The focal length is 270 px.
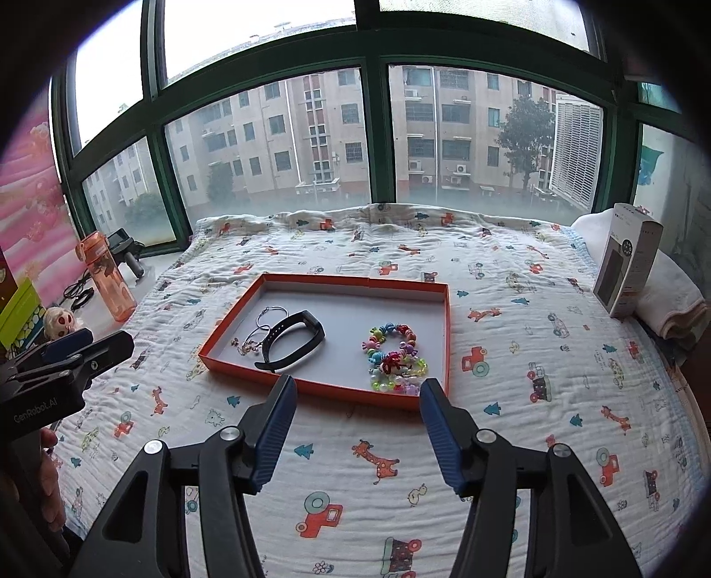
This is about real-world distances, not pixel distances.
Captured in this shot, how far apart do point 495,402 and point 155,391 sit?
434 mm

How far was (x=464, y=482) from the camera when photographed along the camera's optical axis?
62 millimetres

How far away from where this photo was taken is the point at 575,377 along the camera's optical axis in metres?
0.251

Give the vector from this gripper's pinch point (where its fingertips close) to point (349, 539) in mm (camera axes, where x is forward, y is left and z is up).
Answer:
(34, 7, -153)

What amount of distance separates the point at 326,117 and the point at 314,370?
534mm

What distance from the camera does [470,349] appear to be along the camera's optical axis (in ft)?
1.037

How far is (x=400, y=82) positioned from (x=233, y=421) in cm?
66.7

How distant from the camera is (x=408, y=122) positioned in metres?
0.489

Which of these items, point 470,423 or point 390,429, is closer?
point 470,423

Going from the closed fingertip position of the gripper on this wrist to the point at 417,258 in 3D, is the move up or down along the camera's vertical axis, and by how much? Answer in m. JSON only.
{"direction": "up", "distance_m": 0.125}

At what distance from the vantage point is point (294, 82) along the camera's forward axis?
446 mm

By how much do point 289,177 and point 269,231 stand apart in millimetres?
145

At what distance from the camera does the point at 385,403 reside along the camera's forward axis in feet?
0.852

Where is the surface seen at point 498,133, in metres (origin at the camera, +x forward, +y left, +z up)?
(0.465, -0.321, 0.396)

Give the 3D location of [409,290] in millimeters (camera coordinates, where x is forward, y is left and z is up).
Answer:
(394, -76, 25)

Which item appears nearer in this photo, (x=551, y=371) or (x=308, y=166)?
(x=551, y=371)

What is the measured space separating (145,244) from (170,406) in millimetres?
824

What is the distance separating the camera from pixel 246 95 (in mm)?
466

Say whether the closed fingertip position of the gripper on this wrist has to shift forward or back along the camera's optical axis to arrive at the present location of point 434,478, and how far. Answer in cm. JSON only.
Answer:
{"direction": "forward", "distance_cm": 7.2}

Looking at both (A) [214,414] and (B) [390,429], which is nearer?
(B) [390,429]

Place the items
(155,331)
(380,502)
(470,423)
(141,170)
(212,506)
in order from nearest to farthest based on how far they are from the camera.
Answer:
(212,506) → (470,423) → (380,502) → (155,331) → (141,170)

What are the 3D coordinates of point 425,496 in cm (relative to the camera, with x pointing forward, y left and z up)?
(18.9, -5.9, -16.3)

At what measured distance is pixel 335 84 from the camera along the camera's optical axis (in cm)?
44.7

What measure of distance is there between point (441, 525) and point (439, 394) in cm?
16.3

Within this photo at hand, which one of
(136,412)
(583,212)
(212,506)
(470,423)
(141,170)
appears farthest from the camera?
(141,170)

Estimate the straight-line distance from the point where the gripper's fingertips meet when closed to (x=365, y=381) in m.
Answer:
0.172

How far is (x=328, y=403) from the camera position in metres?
0.278
